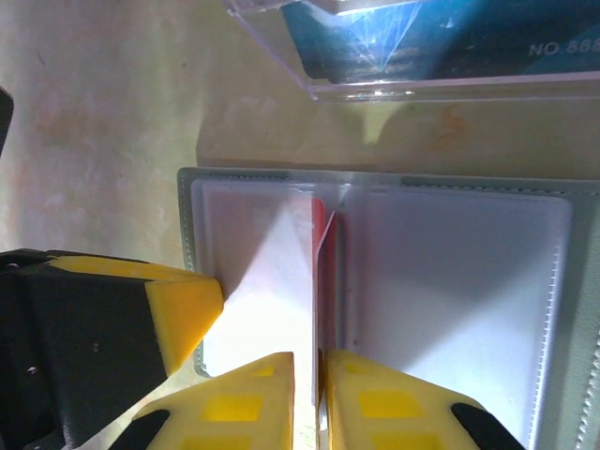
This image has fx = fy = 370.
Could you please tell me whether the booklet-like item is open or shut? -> It is open.
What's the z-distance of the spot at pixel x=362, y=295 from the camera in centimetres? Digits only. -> 13
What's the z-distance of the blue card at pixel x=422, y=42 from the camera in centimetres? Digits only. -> 9
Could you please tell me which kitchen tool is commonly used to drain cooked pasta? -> A colander
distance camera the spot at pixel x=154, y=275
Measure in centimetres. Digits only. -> 14
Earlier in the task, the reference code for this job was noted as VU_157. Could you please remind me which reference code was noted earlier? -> VU_157
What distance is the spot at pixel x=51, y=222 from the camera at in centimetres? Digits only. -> 25
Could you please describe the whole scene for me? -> A gripper with yellow and black fingers is working over a flat, booklet-like item with a grey border and clear plastic covering. A clear plastic container with a blue printed insert is partly visible at the top. Everything rests on a mottled beige surface, with strong light and shadows across it.
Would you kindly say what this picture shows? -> It shows a yellow and black gripper over a booklet-like item in a clear cover, with a clear plastic container nearby.
